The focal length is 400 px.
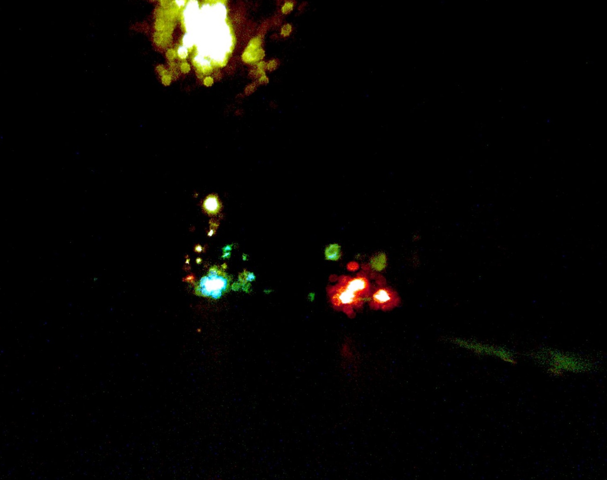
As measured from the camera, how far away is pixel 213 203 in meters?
37.4

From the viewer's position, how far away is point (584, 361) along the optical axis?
18.3 feet

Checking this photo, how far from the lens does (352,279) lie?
24.7 metres

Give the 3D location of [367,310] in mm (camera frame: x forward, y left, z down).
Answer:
(13854, -1998, 2345)

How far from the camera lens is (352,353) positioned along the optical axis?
900 cm

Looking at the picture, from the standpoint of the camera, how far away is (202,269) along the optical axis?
39662 mm

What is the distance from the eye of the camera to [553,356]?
6.14m

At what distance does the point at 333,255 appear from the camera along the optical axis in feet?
85.0

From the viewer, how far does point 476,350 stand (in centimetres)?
717

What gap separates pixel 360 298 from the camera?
14.0m
